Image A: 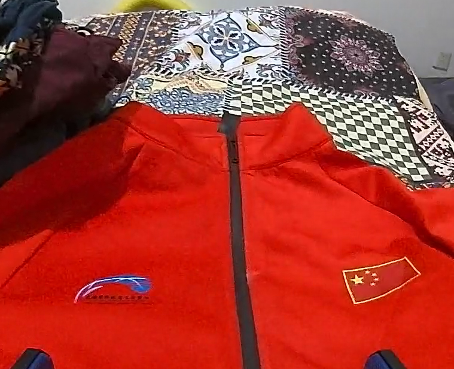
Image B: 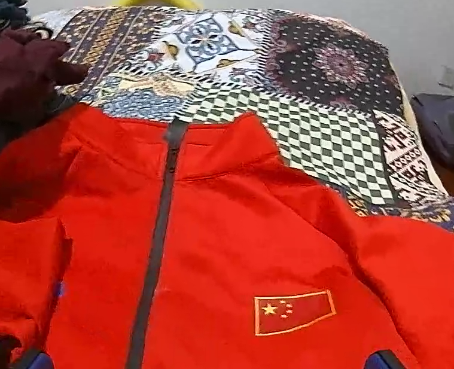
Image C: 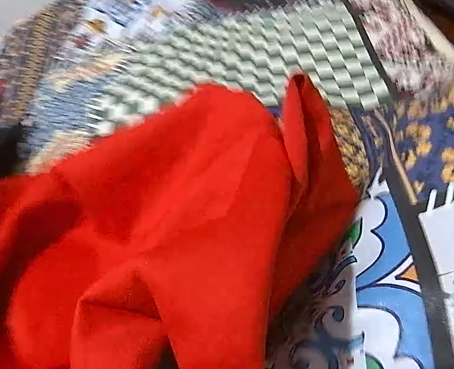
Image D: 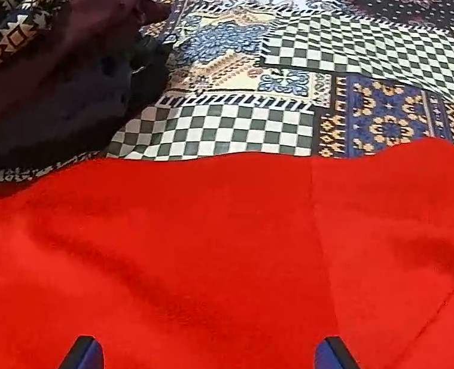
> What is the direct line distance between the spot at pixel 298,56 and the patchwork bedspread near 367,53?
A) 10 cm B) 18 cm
A) 10 cm
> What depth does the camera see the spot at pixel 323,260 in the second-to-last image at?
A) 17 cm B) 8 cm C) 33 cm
A) 17 cm
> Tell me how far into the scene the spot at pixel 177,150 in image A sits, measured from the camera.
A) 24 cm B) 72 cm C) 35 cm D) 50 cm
C) 35 cm
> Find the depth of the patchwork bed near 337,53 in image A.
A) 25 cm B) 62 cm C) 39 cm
B) 62 cm
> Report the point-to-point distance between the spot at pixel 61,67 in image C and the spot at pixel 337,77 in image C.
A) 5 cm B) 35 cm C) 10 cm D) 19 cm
B) 35 cm
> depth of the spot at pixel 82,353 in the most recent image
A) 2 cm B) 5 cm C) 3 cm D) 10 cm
D) 10 cm
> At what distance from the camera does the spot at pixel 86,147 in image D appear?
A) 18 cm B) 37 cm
B) 37 cm
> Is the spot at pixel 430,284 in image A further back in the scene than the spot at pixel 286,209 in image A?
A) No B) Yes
A) No
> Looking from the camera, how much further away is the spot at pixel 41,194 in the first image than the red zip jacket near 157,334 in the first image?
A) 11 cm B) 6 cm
B) 6 cm
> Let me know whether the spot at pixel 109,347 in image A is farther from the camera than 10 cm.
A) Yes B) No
A) Yes
